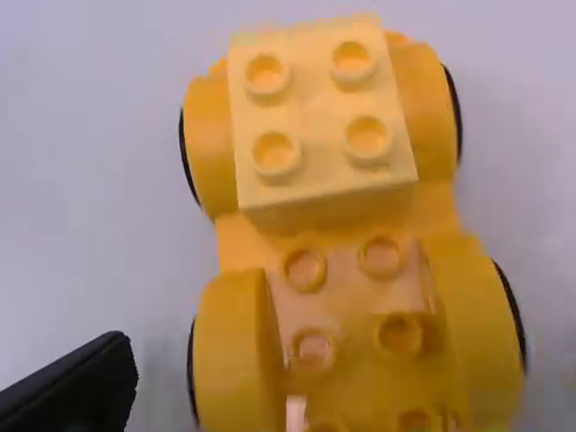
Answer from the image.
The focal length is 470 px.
Input: Please find the distance between the pale block and the gripper's fingertips.
Output: The fingertips are 5.0 cm from the pale block.
Input: How far apart are the jaw tips and the yellow car?
Output: 3.0 cm in a straight line.
